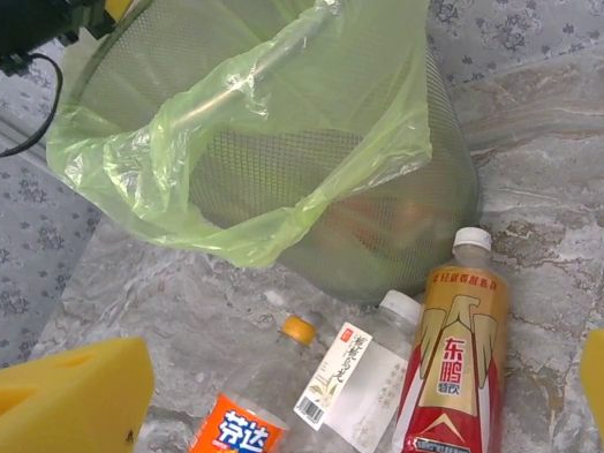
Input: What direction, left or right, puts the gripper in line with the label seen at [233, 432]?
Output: Left!
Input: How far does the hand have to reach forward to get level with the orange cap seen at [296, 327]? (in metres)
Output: I'd say 0.242 m.
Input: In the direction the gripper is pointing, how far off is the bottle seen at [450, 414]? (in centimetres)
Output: About 12.5 cm.
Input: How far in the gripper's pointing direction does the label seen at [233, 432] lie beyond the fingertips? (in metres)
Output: About 0.164 m along the axis.
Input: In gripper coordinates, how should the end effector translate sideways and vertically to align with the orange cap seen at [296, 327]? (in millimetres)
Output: It's 58 mm to the left and 217 mm down in the gripper's frame.
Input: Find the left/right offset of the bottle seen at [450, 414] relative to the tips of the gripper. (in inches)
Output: 2.2 in to the right, roughly.
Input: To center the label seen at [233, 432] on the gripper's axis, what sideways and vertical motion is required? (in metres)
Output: Aligning the claw with the label seen at [233, 432] in the end effector's frame takes 0.100 m to the left and 0.252 m down.
